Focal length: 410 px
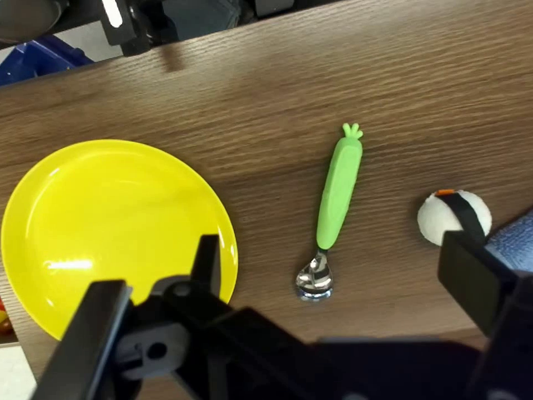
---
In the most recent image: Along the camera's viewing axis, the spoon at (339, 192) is 306 mm out.
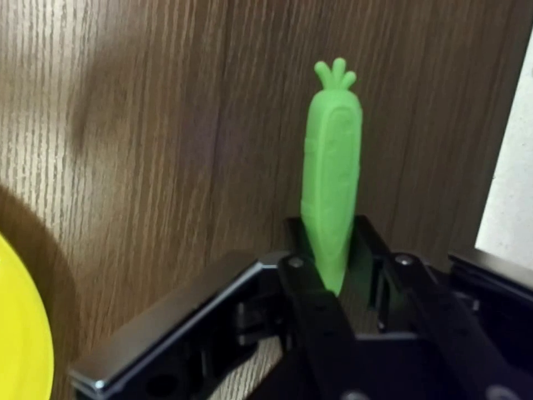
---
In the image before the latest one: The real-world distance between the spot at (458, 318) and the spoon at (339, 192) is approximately 155 mm.
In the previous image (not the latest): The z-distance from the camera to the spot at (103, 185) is 325 mm.
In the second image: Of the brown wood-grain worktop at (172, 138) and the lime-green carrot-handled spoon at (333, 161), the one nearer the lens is the lime-green carrot-handled spoon.
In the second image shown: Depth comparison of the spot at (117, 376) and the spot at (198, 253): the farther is the spot at (198, 253).
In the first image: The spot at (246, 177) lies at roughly 320 mm from the camera.
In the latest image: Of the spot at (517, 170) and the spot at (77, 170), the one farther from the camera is the spot at (517, 170).
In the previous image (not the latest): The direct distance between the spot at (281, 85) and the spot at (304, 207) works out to 96 mm.
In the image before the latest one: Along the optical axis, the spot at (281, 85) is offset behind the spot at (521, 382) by 229 mm.
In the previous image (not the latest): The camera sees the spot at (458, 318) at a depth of 343 mm.
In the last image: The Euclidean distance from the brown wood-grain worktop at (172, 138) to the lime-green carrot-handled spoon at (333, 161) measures 77 mm.
